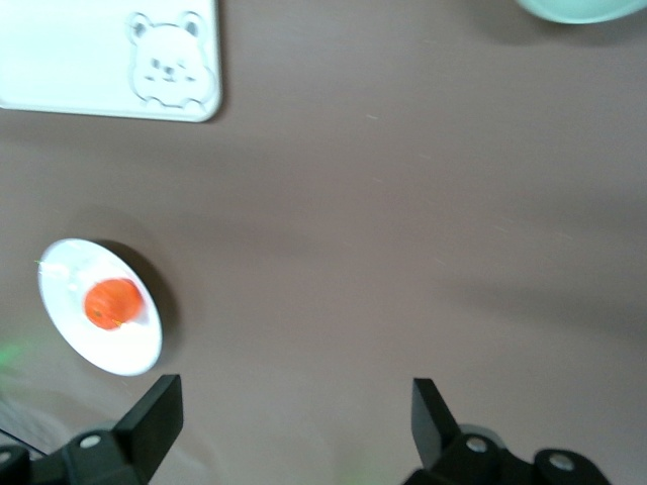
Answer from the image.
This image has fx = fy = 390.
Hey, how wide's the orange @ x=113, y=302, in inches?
2.9 inches
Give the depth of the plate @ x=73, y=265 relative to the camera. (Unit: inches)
23.0 inches
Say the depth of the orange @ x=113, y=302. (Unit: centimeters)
53.4 centimeters
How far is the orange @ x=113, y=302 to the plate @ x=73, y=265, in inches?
4.5 inches
